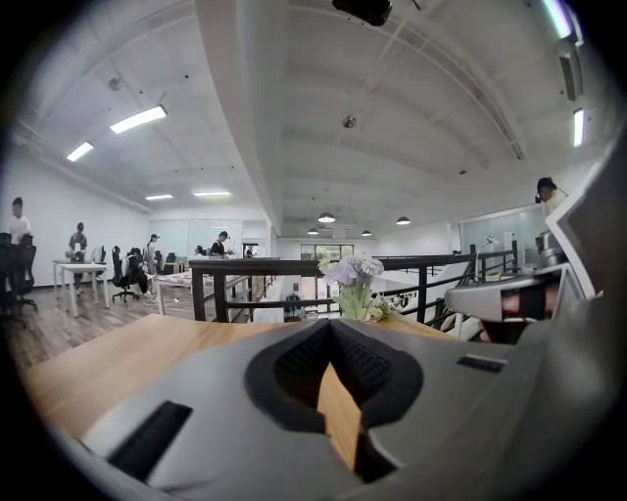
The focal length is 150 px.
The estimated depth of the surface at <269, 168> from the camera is 227.2 centimeters.
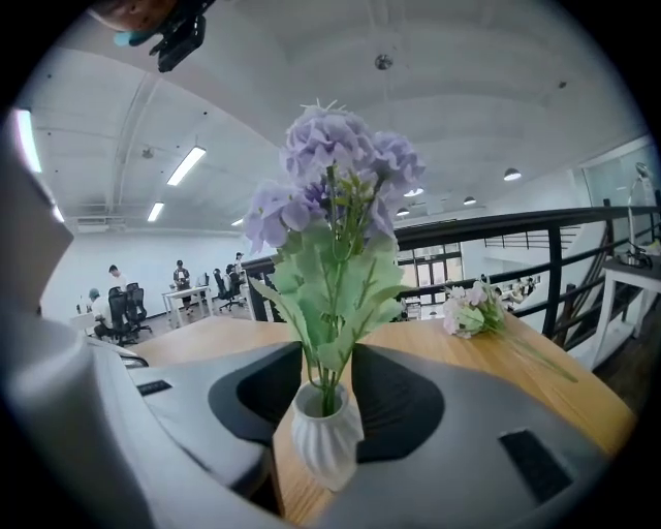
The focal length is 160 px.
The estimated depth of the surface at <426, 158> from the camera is 350.6 centimeters.
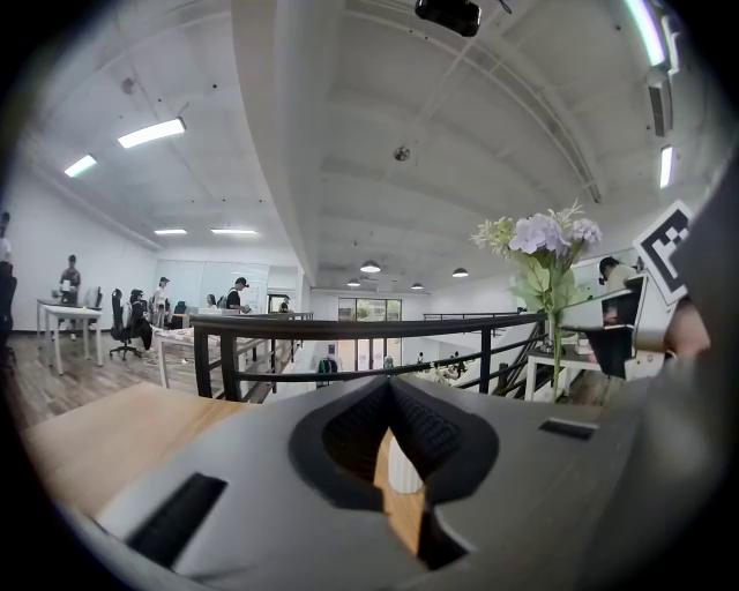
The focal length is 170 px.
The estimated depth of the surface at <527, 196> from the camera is 285.7 centimeters.
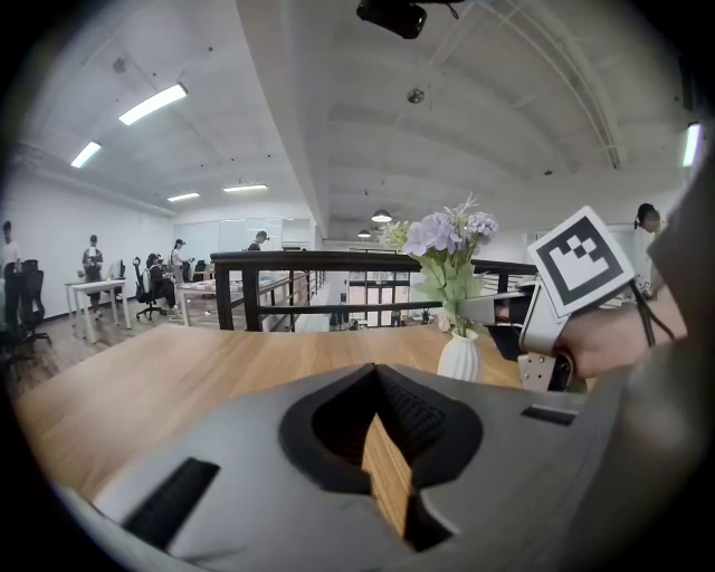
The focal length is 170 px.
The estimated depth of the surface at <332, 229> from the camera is 555.8 centimeters.
